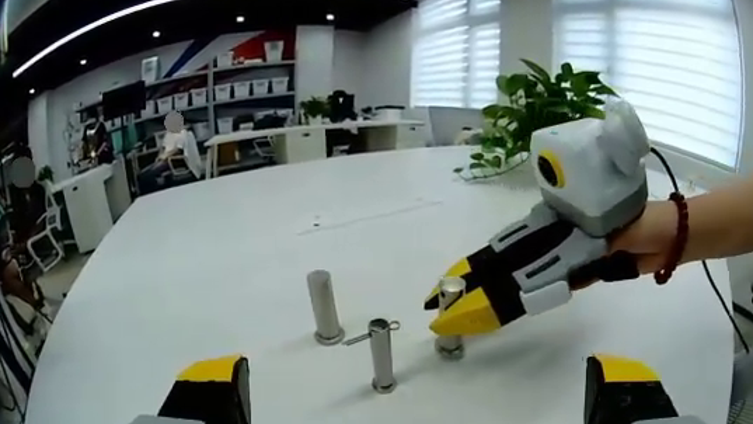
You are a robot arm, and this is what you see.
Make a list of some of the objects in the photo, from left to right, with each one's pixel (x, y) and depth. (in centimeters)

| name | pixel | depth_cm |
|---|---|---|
| white storage bin | [198, 97] | 367.7 |
| white storage bin | [222, 91] | 385.6 |
| white storage bin | [241, 89] | 403.9 |
| white storage bin | [260, 87] | 421.0 |
| white storage bin | [274, 49] | 414.1 |
| white desk | [299, 143] | 275.1 |
| green potted plant | [314, 108] | 313.8 |
| green potted plant | [537, 98] | 70.6 |

